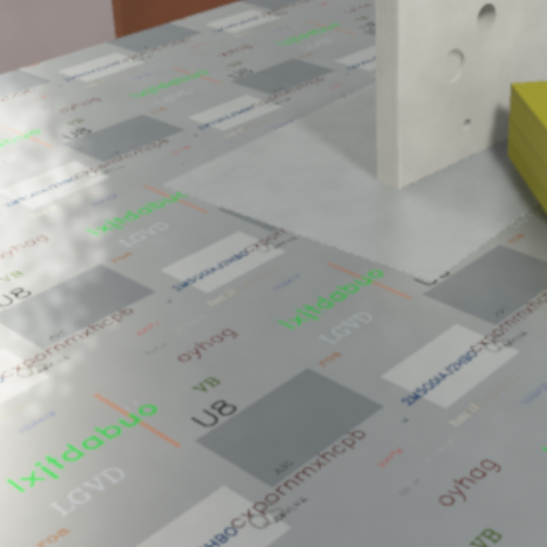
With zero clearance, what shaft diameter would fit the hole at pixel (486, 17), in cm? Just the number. 2.2
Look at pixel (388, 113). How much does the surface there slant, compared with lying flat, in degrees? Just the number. 90
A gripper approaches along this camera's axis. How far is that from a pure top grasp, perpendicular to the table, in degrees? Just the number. 60
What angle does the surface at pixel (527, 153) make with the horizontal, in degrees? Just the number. 90
